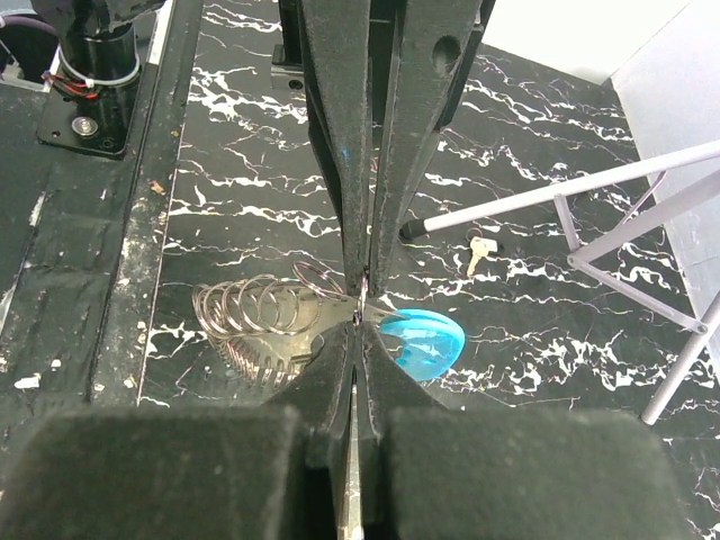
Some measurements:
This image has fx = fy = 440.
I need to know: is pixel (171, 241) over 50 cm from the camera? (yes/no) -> no
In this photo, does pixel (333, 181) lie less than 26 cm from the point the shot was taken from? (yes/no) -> yes
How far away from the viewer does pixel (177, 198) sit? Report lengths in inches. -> around 16.0 in
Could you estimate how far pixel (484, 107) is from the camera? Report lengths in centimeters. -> around 63.2 cm
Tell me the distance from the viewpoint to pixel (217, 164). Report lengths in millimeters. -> around 436 mm
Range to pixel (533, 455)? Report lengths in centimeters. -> around 3.1 cm
